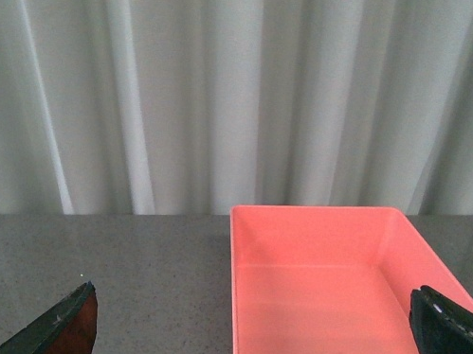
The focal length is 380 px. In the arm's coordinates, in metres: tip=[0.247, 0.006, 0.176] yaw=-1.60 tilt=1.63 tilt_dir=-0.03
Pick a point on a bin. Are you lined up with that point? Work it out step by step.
Bin: pixel (329, 339)
Where the gripper would land if it went straight down: below the image
Offset right in the image ≈ 0.119 m
Offset up in the image ≈ 0.249 m
Image right, in the arm's axes = (cos(yaw), sin(yaw)) = (cos(-1.60), sin(-1.60)) = (-0.029, -1.000)
Image up, in the arm's axes = (-sin(yaw), cos(yaw)) = (1.000, -0.029)
Move = offset right × image right + offset up × image up = 0.119 × (-0.029, -1.000) + 0.249 × (1.000, -0.029) = (0.246, -0.126) m
New position = tip + move = (0.247, 0.006) + (0.246, -0.126) = (0.493, -0.120) m
Distance to move = √(0.246² + (-0.126)²) = 0.276 m
Lined up (within 0.02 m)? 0.276 ≥ 0.02, so no
